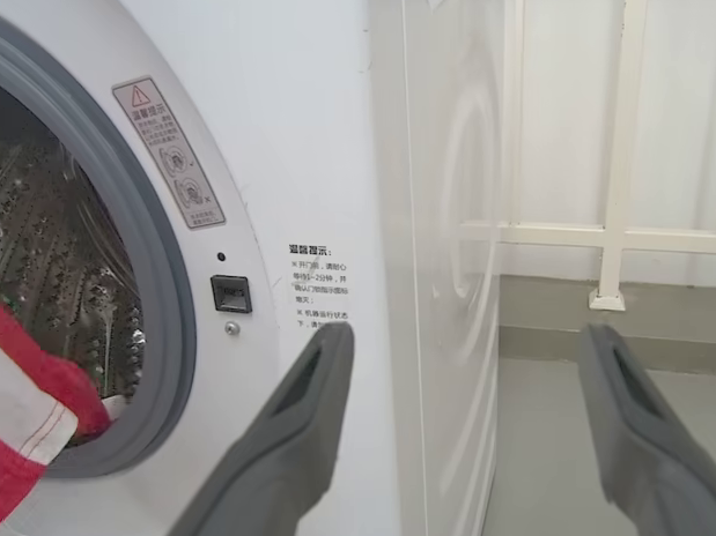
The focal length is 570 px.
The distance between the lens and the surface at (265, 446) is 0.081 m.
The surface at (538, 347) lies at roughly 1.140 m from the camera.
Taking the surface at (285, 290) as the reference, the surface at (693, 296) is farther away by 0.888 m.
The camera sees the surface at (585, 201) at a depth of 1.232 m.
The surface at (605, 260) lies at roughly 1.153 m from the camera.
The distance between the lens and the surface at (528, 136) is 1.242 m.
